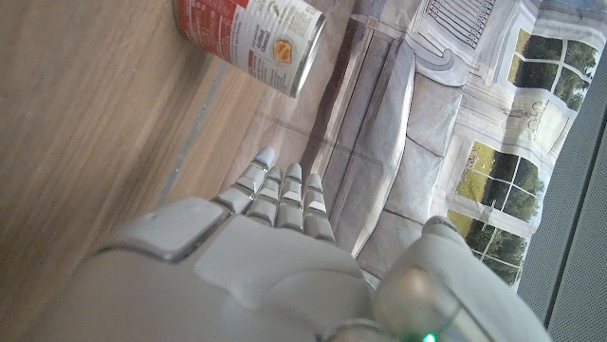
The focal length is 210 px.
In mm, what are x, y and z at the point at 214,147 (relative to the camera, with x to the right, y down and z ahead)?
(-156, -48, 357)

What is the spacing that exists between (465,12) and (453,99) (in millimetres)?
216

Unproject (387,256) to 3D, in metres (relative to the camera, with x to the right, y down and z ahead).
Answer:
(0.209, 0.189, 0.550)

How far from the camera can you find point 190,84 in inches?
8.26

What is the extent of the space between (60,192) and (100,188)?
0.029 m

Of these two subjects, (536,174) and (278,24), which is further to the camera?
(536,174)

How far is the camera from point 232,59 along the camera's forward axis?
0.170 meters

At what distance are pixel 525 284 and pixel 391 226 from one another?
1144 mm

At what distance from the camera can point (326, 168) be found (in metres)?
0.537

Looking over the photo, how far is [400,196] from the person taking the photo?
1.762 feet

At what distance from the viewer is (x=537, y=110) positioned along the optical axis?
58.0 cm

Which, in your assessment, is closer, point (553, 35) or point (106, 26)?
point (106, 26)

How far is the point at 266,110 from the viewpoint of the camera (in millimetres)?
528

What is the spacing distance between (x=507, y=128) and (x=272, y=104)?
0.658 meters

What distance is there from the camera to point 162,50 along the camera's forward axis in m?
0.158

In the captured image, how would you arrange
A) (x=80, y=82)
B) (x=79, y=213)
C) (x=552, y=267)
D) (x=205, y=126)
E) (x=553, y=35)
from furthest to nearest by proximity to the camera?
1. (x=552, y=267)
2. (x=553, y=35)
3. (x=205, y=126)
4. (x=79, y=213)
5. (x=80, y=82)

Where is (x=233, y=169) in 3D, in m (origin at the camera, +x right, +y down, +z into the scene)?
(-0.180, -0.020, 0.515)

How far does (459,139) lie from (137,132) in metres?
0.705

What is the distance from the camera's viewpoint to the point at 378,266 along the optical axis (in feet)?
1.818

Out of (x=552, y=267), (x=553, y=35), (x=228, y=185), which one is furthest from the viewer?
(x=552, y=267)

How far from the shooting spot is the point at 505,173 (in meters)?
0.576

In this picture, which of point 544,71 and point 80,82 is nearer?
point 80,82

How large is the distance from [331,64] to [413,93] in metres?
0.228
